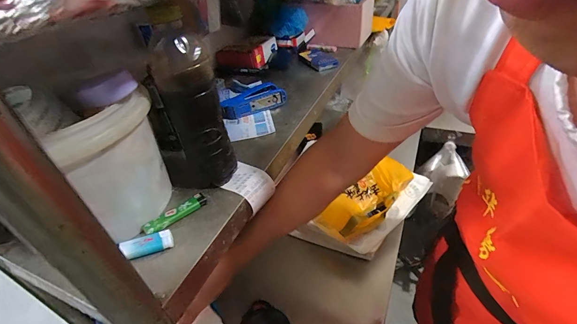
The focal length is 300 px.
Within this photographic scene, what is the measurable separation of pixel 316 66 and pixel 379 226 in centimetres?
39.1

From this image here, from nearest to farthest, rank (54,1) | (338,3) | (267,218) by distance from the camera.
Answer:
(54,1)
(267,218)
(338,3)

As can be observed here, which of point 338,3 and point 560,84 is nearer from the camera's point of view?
point 560,84

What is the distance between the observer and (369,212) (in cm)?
67.1

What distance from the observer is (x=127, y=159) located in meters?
0.319

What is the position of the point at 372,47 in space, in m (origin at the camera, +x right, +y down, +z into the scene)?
(0.266, -0.363, 0.951)

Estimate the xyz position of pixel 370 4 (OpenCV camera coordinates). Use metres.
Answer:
(0.217, -0.416, 0.790)

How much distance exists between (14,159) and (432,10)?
0.311 m

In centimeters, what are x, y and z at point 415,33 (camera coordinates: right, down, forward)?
(11.7, -11.8, 27.4)

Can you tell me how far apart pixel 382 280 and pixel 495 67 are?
0.501 meters

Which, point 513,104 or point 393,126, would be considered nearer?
point 513,104

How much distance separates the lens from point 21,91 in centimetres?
29.2

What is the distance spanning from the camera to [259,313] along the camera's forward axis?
52.8 centimetres

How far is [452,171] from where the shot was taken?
1014 millimetres

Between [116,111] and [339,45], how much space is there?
647mm

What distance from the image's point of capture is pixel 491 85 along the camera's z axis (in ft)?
0.812

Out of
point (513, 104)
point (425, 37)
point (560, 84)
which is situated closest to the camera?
point (560, 84)

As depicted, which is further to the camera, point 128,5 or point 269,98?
point 269,98

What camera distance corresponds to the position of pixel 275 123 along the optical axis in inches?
20.87

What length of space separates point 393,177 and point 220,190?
0.416 meters

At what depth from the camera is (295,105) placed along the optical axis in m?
0.580

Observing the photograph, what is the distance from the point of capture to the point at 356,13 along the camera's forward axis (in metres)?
0.769

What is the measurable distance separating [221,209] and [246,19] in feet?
1.668
